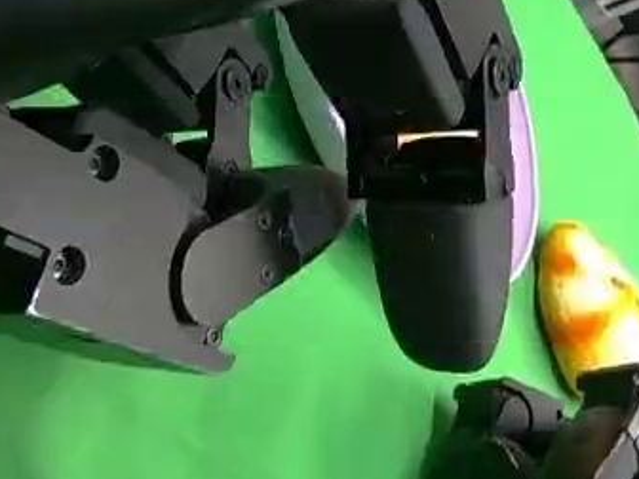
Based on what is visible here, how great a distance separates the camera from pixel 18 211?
0.288 ft

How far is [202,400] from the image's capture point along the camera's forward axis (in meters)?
0.21

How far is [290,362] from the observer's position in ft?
0.77

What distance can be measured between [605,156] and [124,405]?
50.8 cm

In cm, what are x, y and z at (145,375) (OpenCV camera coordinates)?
(-4.2, 3.3, 19.4)

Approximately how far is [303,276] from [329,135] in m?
0.05

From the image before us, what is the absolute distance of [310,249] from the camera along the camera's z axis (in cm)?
13.8

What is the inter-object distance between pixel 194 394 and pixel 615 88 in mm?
627

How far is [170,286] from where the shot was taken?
107 millimetres

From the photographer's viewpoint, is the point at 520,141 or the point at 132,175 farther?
the point at 520,141

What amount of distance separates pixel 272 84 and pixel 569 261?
0.691 feet

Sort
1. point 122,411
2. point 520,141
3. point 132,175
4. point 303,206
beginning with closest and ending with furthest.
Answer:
point 132,175
point 303,206
point 122,411
point 520,141

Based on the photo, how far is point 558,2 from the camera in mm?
618

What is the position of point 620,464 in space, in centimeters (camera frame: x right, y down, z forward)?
(8.2, 6.2, 20.2)

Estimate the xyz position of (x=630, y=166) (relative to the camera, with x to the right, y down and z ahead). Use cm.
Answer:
(28.8, -6.7, 66.4)

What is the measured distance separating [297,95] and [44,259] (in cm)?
17.4

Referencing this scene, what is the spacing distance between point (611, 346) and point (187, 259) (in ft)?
1.06

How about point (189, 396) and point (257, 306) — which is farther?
point (257, 306)

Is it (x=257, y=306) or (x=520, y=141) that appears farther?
(x=520, y=141)

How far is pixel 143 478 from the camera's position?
0.613ft

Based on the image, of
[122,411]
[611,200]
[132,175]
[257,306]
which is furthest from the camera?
[611,200]

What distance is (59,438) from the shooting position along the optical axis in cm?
17.3

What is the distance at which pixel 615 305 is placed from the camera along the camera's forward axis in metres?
0.39
